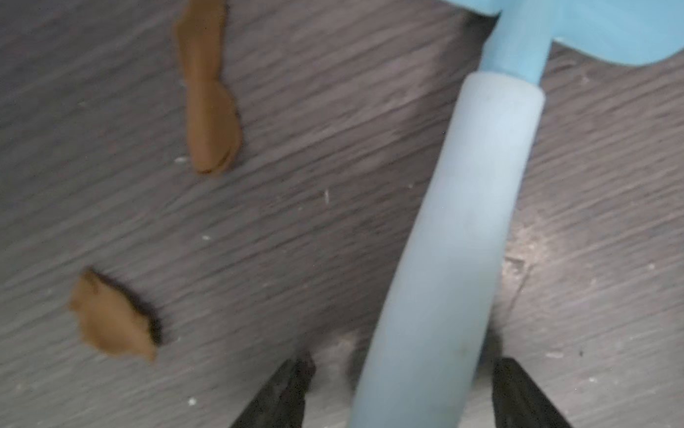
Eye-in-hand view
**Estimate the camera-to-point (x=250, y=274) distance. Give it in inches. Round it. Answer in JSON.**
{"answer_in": 4}

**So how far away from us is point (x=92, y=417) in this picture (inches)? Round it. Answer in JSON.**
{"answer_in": 4}

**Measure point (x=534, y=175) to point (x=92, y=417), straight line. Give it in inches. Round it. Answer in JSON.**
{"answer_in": 5}

